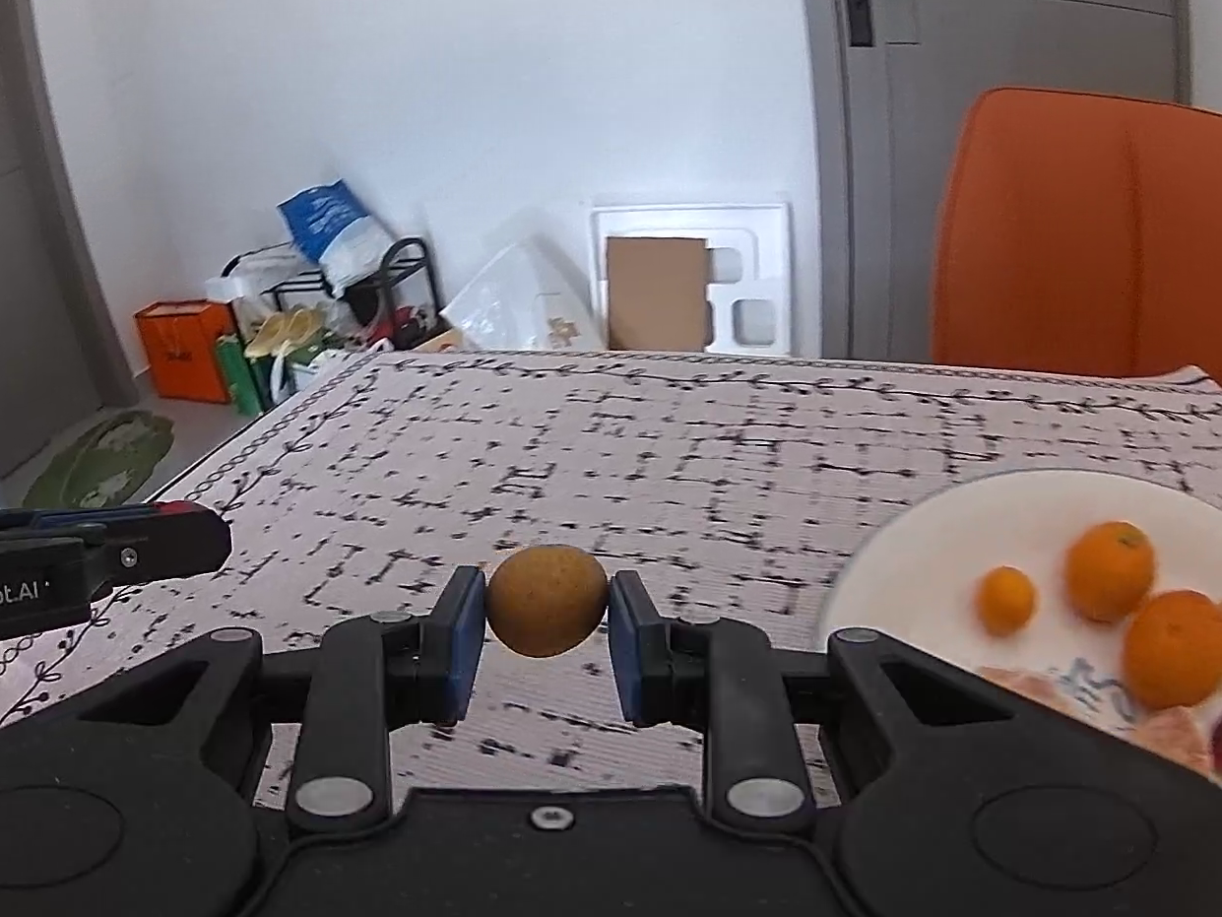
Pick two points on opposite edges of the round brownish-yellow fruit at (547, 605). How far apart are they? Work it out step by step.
True span: about 2.0 cm
Endpoints: (547, 546), (547, 657)
Apparent span = 657 - 546 = 111 px
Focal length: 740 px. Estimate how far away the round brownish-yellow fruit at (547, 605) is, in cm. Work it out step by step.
Depth = focal length * true span / apparent span = 740 * 2.0 / 111 = 13.3 cm
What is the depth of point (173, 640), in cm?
28.8
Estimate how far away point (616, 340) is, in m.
1.770
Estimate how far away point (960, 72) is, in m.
1.231
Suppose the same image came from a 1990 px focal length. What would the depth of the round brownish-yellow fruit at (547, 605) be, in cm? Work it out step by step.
Depth = focal length * true span / apparent span = 1990 * 2.0 / 111 = 35.9 cm
